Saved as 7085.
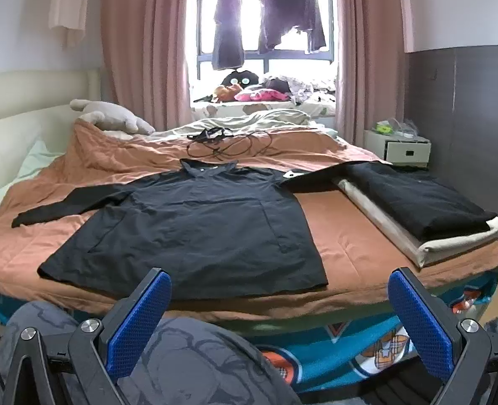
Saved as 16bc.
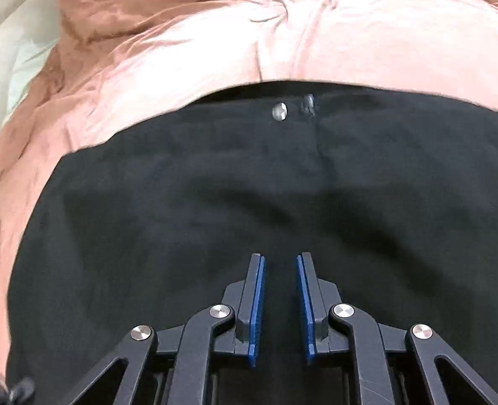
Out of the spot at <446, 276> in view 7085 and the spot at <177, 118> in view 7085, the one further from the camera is the spot at <177, 118> in view 7085.
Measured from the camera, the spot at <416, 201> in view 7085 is 0.43 m away.
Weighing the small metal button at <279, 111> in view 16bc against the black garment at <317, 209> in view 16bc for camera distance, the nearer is the black garment.
